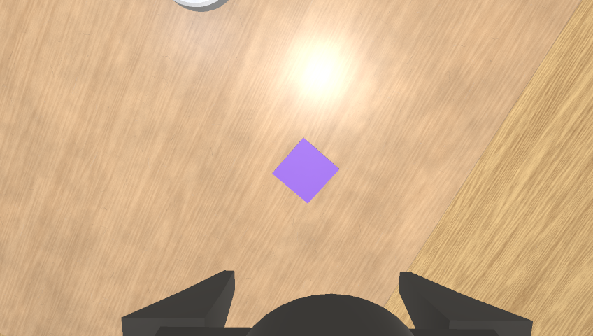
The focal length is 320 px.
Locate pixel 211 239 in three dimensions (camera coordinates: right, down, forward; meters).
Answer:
(-0.105, 0.089, 0.393)

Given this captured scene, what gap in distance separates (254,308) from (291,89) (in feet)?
0.913

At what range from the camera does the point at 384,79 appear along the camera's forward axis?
1.154 feet

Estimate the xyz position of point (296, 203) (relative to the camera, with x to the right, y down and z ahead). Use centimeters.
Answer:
(0.0, 4.3, 38.2)

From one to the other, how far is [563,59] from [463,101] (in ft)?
2.915

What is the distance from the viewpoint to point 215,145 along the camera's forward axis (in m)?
0.370

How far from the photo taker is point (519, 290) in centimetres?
109.6

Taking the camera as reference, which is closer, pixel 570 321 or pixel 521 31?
pixel 521 31

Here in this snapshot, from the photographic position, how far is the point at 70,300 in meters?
0.414

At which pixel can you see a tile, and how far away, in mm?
[305,170], 371 mm

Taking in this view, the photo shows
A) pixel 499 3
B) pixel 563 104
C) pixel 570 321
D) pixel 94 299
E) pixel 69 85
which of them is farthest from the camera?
pixel 570 321

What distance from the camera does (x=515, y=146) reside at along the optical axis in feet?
3.285

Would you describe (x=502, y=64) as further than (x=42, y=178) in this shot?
No

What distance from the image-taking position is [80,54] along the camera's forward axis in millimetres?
354

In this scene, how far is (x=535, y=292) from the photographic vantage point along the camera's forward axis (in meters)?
1.095

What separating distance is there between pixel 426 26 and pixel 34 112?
17.80 inches

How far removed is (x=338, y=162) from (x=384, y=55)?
0.421ft

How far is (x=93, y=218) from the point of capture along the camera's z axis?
0.391 metres
